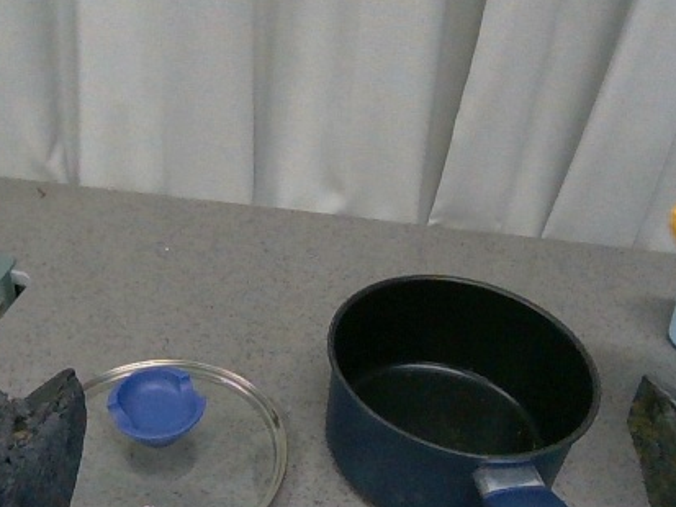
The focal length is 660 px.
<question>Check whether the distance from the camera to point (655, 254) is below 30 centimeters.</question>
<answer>No</answer>
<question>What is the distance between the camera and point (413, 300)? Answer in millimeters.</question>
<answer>483 millimeters</answer>
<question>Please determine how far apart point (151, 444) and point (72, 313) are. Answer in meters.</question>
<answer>0.213 meters</answer>
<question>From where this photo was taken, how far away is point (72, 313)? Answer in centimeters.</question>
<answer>54.4 centimeters</answer>
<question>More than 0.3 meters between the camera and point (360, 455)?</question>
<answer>Yes</answer>
